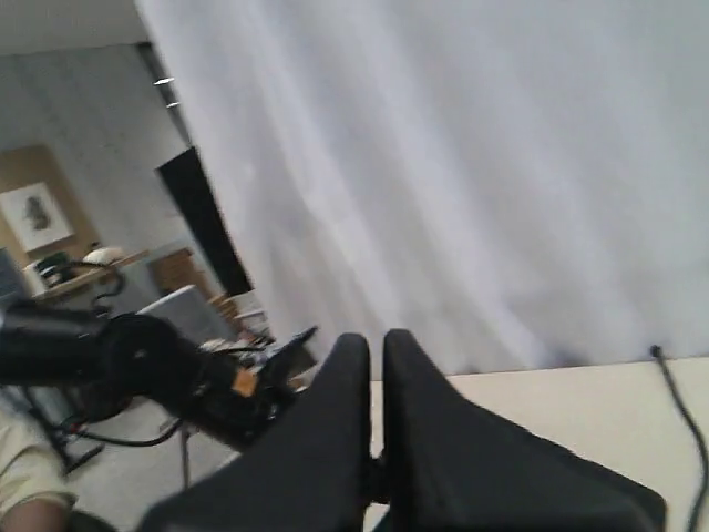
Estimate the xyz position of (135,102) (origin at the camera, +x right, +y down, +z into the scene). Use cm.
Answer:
(-177.1, -116.1, 447.7)

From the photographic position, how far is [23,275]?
3827 mm

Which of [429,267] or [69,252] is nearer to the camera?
[429,267]

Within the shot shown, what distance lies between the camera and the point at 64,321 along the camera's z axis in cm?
39.6

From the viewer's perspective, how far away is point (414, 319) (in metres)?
0.88

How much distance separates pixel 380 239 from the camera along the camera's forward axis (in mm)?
848

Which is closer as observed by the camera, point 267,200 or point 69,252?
point 267,200

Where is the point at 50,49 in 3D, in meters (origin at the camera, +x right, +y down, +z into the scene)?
(-2.299, -1.487, 4.185)

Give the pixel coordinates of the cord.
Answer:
(678, 405)

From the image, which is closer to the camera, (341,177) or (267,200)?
(341,177)

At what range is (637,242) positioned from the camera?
66.4 centimetres

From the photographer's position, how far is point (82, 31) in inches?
162.87

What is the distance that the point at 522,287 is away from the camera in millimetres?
761

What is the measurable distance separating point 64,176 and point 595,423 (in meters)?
4.43

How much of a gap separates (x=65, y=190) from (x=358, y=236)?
4.04 m

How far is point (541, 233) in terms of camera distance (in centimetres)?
71.9

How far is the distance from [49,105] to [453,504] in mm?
4889

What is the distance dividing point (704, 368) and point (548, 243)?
22.4cm
